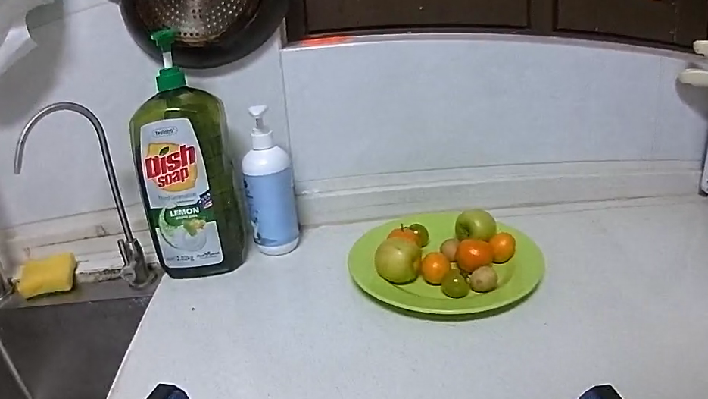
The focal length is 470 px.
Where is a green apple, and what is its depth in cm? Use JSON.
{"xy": [395, 259], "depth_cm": 48.6}
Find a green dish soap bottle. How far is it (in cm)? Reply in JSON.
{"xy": [176, 132], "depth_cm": 45.7}
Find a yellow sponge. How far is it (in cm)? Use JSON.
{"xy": [46, 276], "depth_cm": 54.3}
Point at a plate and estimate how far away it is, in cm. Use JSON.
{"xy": [522, 272], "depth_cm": 49.6}
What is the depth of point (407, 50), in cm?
57.3
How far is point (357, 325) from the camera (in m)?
0.455
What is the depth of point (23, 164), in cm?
55.1
